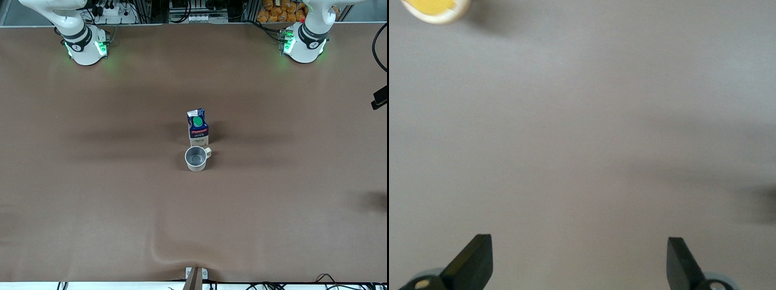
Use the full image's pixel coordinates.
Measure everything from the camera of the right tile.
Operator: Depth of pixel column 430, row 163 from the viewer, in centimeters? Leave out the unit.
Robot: 64.6
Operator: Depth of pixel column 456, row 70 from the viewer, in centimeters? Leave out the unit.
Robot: 59.8
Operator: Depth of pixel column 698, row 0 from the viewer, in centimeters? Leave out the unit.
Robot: 53.7
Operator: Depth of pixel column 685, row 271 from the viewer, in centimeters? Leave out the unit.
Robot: 11.6
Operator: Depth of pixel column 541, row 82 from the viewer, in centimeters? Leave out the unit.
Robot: 59.2
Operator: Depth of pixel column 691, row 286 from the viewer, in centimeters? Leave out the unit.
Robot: 11.3
